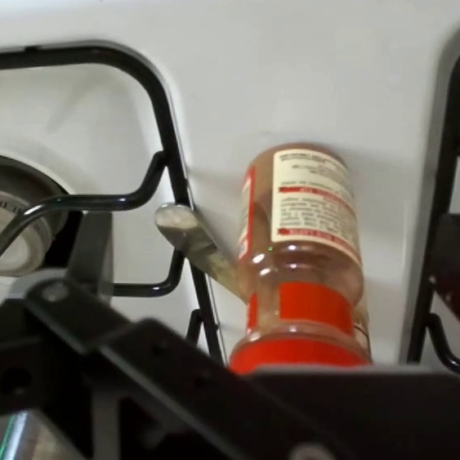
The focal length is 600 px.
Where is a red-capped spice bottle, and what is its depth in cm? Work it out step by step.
Pixel: (301, 274)
Endpoints: (238, 260), (359, 252)
Size in pixels = sqrt((359 - 238)^2 + (260 - 252)^2) = 121 px
Actual size ≈ 4.1 cm
Distance from the camera = focal length * actual size / size in pixels = 600 * 4.1 / 121 = 20.3 cm
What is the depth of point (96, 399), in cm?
9.7
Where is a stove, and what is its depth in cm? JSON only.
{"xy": [100, 28], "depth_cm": 21.9}
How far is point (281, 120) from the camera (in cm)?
23.3
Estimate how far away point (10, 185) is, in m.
0.316
